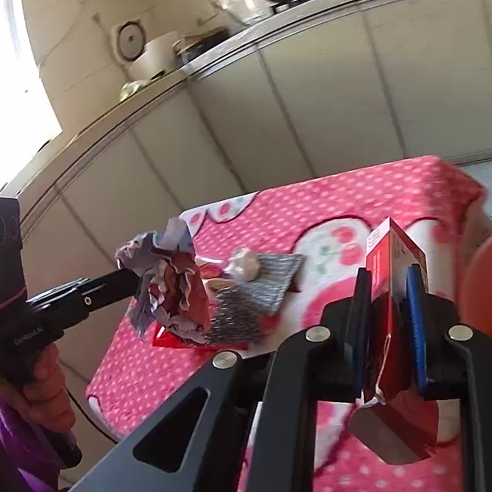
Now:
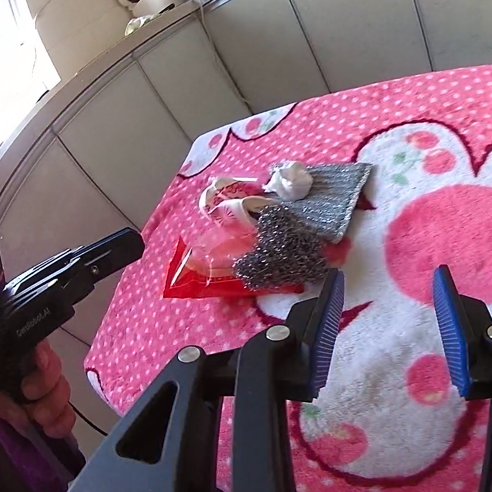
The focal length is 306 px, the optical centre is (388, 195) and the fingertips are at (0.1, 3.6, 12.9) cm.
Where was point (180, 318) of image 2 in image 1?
[164, 362]
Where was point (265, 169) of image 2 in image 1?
[230, 251]
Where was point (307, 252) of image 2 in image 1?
[247, 323]
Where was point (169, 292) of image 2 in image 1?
[156, 342]
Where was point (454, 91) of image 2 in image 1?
[377, 187]
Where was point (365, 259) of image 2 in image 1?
[289, 329]
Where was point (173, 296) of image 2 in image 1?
[160, 345]
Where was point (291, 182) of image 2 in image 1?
[243, 269]
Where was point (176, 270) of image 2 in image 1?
[162, 326]
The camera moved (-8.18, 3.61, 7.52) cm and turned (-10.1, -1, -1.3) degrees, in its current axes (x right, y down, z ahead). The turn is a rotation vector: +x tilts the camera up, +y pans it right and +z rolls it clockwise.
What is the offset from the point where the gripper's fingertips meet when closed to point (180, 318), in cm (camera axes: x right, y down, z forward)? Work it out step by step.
Same point in image 1: (164, 362)
Lens distortion: too large to triangulate
Depth by eye ≈ 22.6 cm
Right of the camera ≈ -20.1 cm
Down from the camera ≈ 11.8 cm
Offset = (right, down, depth) - fingertips = (-20.1, 11.8, 22.6) - (0.1, 3.6, 12.9) = (-20.2, 8.2, 9.7) cm
Would closing now pinch that exact spot? no
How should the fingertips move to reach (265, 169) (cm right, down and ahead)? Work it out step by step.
Same point in image 1: (230, 251)
Lens distortion: too large to triangulate
Depth by eye ≈ 34.3 cm
Right of the camera ≈ -14.7 cm
Down from the camera ≈ -3.2 cm
Offset = (right, down, depth) - fingertips = (-14.7, -3.2, 34.3) - (0.1, 3.6, 12.9) = (-14.8, -6.8, 21.4) cm
Would closing now pinch that exact spot? no
